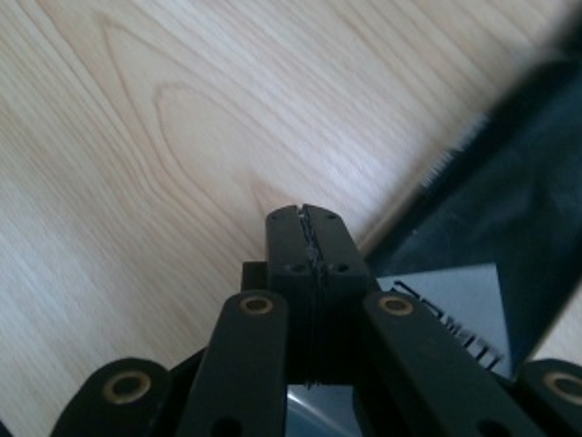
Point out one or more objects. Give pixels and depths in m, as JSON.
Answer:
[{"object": "glossy dark pouch", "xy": [543, 152], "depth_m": 0.101}]

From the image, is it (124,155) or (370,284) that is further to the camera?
(124,155)

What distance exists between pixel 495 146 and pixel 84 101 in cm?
11.7

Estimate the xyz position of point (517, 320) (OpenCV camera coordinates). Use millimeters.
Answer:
(54, 24, 100)

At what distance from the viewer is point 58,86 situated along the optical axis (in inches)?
4.78

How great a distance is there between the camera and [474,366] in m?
0.06

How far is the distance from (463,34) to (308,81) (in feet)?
0.17

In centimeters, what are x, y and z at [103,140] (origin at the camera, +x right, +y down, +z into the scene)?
(-5.7, -2.4, 12.1)

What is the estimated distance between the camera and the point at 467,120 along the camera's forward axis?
12.6cm

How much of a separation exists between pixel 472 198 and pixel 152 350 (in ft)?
0.32

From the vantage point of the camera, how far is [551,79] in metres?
0.10

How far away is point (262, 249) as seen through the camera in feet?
0.39

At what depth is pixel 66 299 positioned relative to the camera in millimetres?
116

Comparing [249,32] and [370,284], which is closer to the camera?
[370,284]

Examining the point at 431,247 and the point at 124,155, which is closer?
the point at 431,247

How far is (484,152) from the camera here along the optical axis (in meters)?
0.10

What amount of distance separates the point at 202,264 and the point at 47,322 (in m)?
0.05

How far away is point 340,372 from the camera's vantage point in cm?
7.8
